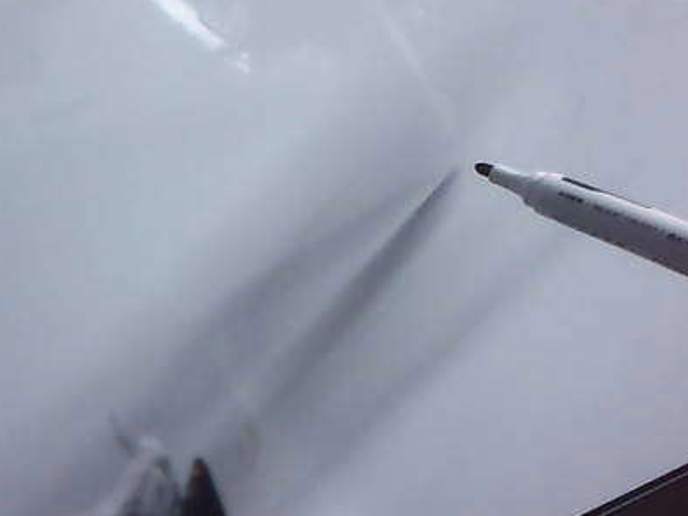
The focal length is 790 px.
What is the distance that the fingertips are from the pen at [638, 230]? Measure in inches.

7.2 in

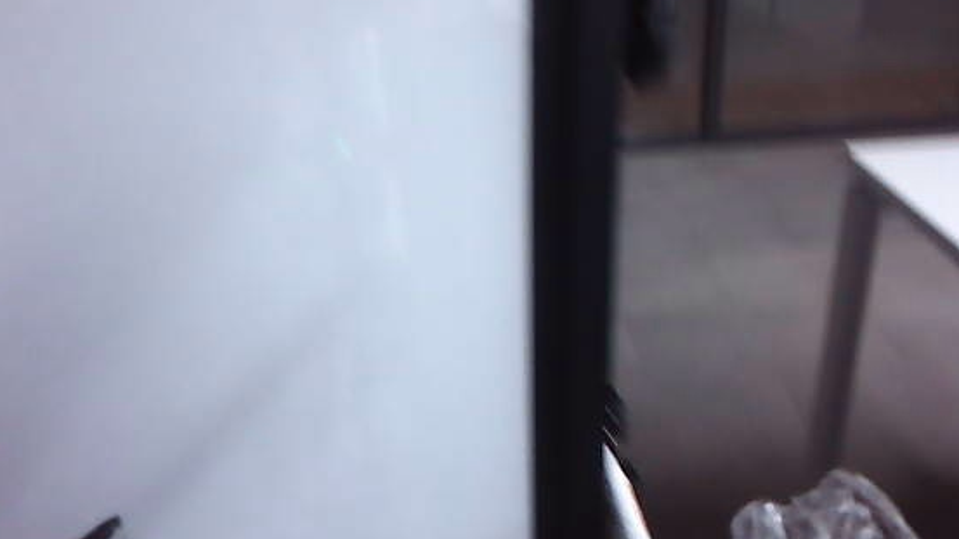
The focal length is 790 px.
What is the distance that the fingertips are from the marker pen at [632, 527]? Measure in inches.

12.5 in

